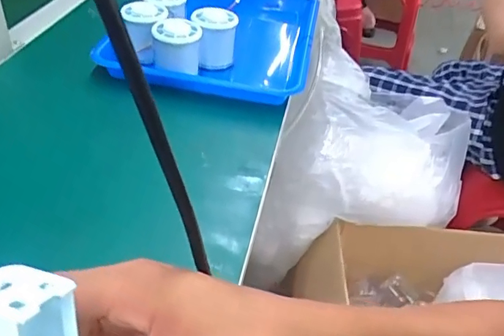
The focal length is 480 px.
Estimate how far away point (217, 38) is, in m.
0.558
